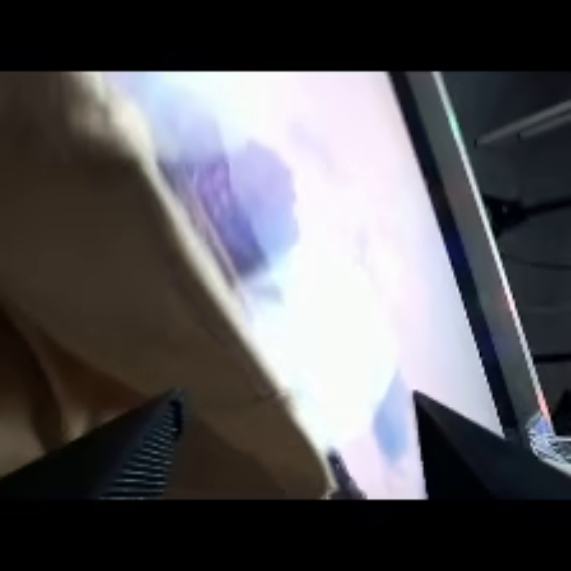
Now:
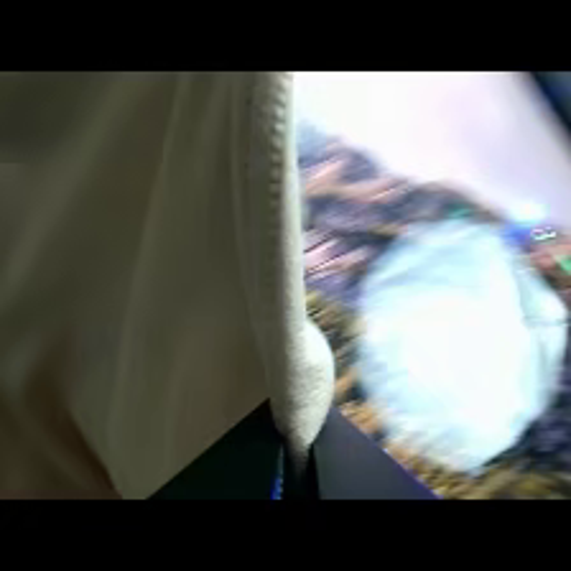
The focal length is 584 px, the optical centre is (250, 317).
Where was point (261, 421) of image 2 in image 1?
on the gripper
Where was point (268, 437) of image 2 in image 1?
on the gripper
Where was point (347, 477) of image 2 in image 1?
on the gripper
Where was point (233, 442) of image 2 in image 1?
on the gripper
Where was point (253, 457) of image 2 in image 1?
on the gripper
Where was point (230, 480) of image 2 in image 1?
on the gripper
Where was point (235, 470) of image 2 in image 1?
on the gripper
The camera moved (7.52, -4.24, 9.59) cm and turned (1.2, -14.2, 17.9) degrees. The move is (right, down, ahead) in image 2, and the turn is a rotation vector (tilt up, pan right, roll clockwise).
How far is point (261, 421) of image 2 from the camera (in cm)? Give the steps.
In image 1: it moves with the camera, so can't triangulate
Depth by eye ≈ 13.9 cm
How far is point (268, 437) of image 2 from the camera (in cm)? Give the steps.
In image 1: it moves with the camera, so can't triangulate
Depth by eye ≈ 13.0 cm
